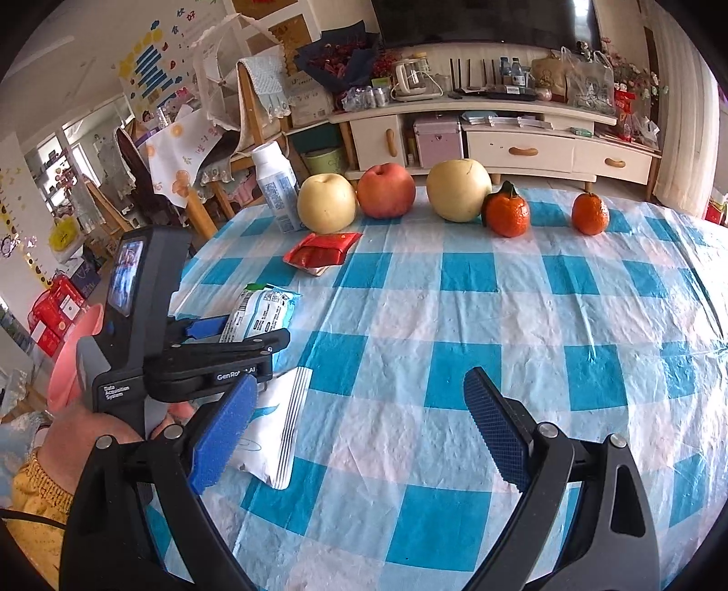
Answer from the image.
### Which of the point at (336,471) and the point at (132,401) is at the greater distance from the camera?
The point at (336,471)

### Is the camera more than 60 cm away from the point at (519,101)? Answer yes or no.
Yes

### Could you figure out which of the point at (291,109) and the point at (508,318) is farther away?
The point at (291,109)

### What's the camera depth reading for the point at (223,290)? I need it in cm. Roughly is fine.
Around 34 cm

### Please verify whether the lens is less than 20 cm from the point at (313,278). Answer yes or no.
No

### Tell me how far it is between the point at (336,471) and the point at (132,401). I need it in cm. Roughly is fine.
Around 14 cm

